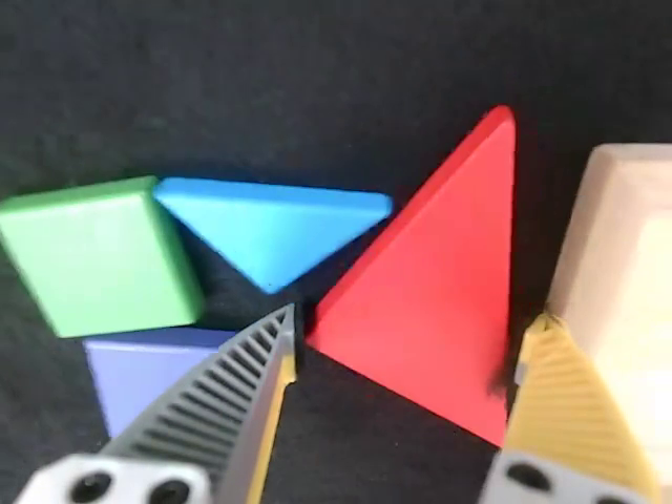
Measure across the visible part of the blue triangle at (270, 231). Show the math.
Physical size ≈ 2.7 cm
Edges: (266, 293), (274, 185)
Apparent size = √((274 − 266)² + (293 − 185)²) = 108 px
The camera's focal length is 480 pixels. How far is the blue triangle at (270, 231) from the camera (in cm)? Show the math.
Depth = focal length × physical size ÷ apparent size = 480 × 2.7 ÷ 108 = 12.0 cm
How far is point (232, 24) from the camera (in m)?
0.093
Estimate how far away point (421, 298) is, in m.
0.119
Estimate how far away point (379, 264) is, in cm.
11.4
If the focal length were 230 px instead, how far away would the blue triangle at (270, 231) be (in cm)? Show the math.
Depth = focal length × physical size ÷ apparent size = 230 × 2.7 ÷ 108 = 5.8 cm
